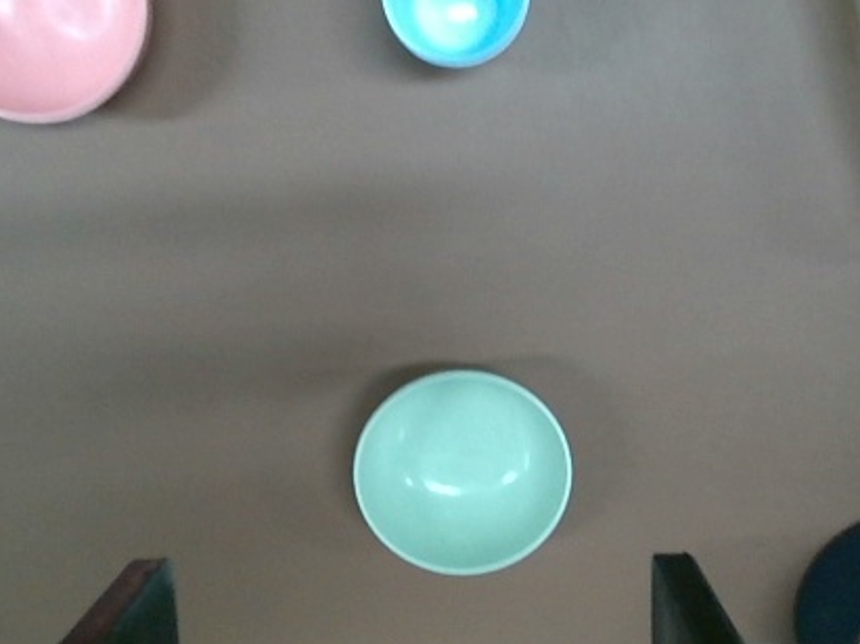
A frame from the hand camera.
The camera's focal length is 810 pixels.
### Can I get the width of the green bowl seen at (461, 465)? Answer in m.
0.142

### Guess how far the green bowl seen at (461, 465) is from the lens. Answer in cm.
54.9

